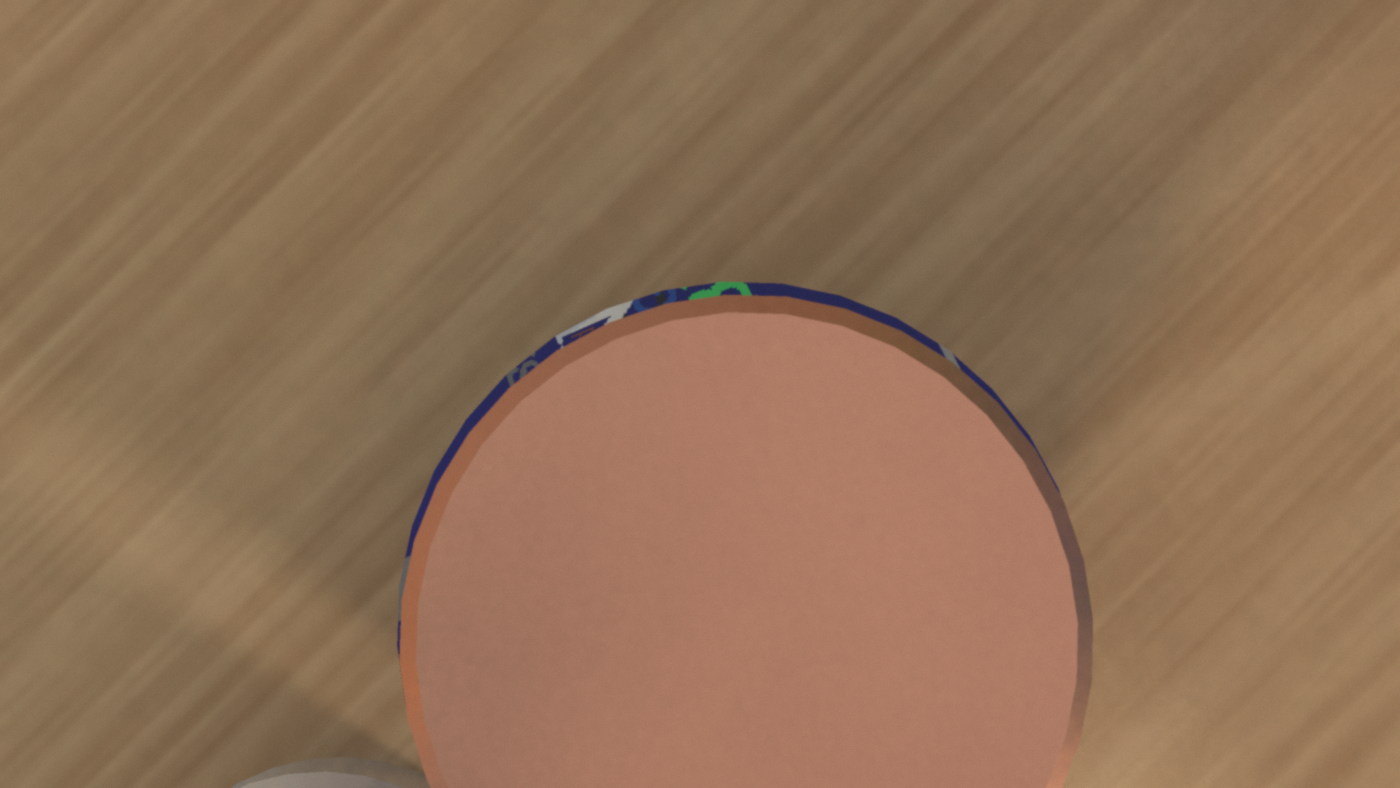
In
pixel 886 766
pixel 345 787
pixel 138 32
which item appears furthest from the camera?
pixel 138 32

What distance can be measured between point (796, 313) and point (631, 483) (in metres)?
0.02

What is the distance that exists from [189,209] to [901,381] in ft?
0.51

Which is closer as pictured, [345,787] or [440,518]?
[440,518]

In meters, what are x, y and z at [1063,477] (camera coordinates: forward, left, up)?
(0.303, -0.059, -0.014)

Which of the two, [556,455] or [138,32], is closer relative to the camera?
[556,455]

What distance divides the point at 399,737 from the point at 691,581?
0.408ft

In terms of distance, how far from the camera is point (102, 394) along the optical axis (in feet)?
0.99

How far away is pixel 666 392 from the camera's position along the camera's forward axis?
0.19m

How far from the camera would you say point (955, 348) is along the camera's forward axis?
304mm

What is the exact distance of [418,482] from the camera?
303 millimetres

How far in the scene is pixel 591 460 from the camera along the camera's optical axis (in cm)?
19.3

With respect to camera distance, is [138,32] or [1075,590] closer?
[1075,590]

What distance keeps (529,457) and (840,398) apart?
0.03 m

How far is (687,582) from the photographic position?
192mm

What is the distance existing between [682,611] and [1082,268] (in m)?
0.14

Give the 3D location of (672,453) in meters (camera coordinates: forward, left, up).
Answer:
(0.193, 0.003, -0.006)

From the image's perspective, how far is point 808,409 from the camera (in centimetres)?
19.3

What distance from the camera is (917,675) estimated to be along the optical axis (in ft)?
0.63

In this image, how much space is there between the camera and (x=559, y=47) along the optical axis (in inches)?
12.02

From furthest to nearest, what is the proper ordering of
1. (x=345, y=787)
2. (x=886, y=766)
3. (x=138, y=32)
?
(x=138, y=32) > (x=345, y=787) > (x=886, y=766)

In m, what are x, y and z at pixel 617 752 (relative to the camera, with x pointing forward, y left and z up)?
(0.191, 0.008, -0.037)

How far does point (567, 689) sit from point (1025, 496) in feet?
0.17
